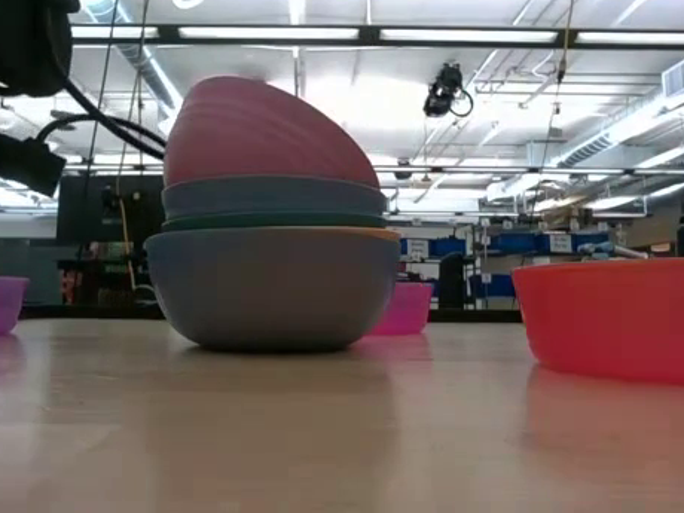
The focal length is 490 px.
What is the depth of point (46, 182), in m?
0.347
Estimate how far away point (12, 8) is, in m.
0.277
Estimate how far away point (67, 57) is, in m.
0.315
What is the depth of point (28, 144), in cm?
33.9
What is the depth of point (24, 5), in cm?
28.6
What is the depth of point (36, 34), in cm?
29.2
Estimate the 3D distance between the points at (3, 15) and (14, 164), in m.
0.102
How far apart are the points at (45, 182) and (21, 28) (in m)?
0.105
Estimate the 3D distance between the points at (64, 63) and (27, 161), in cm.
7.5
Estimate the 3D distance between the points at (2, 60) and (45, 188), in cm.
9.4
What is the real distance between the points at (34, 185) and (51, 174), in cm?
1.3
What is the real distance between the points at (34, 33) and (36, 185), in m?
0.103
